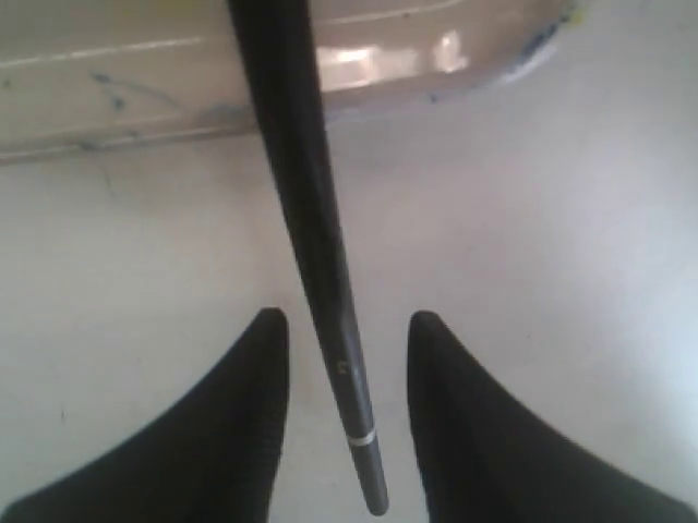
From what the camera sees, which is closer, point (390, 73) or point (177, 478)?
point (177, 478)

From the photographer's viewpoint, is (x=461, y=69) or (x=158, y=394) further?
(x=158, y=394)

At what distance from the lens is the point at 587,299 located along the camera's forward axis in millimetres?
176

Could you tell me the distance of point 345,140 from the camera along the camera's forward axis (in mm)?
125

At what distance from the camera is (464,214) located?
145mm

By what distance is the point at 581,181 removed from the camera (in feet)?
0.465

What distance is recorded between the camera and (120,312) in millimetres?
155

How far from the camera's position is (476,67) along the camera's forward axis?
116mm

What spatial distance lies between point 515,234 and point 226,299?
8.5 centimetres

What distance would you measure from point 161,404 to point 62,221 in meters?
0.083

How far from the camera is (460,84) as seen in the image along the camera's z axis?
0.119m

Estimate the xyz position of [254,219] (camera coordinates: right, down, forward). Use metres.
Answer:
(-0.024, -0.005, 0.139)

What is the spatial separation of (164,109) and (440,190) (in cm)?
6.9

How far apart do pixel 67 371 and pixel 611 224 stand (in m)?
0.169

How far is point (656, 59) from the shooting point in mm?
120

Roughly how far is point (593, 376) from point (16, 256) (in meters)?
0.200

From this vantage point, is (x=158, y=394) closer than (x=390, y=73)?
No

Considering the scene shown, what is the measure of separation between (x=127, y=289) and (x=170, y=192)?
0.037 metres

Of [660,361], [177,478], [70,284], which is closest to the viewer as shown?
[177,478]

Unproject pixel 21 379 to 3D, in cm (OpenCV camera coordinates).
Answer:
(-10.2, 4.4, 16.9)

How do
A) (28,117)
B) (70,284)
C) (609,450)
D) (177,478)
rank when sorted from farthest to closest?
(609,450) > (70,284) > (28,117) > (177,478)

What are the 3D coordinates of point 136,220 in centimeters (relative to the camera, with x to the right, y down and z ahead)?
(-5.2, -0.4, 13.4)

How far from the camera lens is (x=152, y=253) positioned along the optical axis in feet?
0.466
